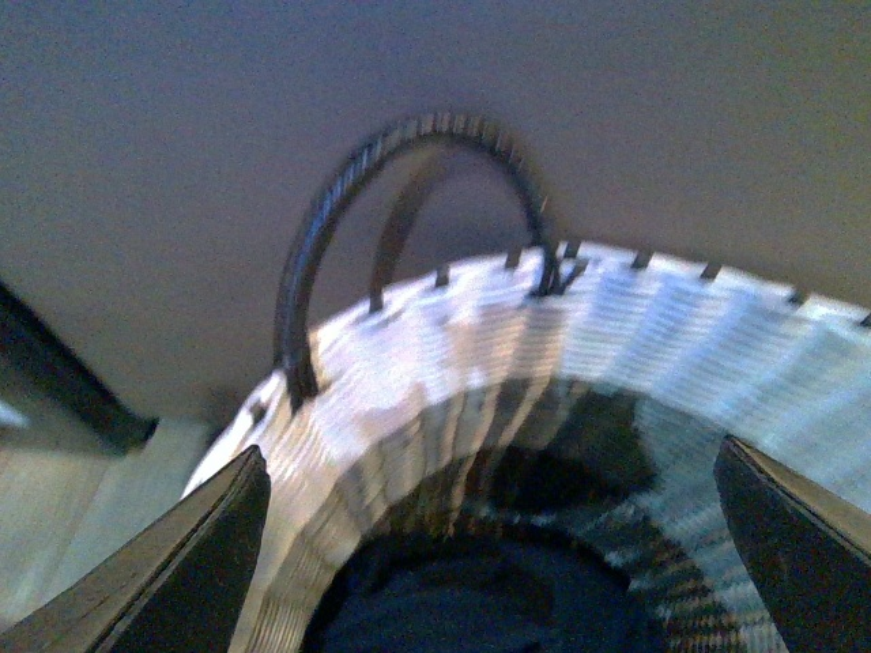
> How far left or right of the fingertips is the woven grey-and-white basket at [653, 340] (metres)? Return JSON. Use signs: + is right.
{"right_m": 0.113}
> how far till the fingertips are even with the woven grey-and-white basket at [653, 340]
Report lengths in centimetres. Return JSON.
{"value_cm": 18.4}
